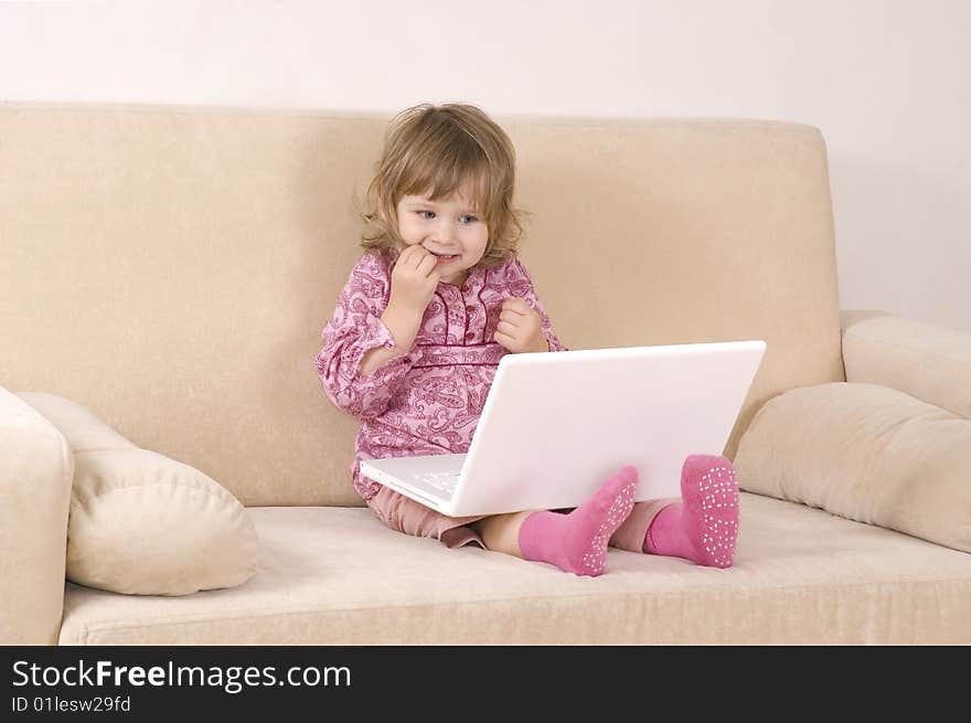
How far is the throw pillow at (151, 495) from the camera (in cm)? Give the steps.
Edge pixels: (20, 397), (253, 523)
Physical size ≈ 29.9 cm
Size in the image = √((253 - 20)² + (523 - 397)²) = 265 px
Focal length ≈ 3310 px
Distance = focal length × physical size / size in the image = 3310 × 29.9 / 265 = 373.5 cm
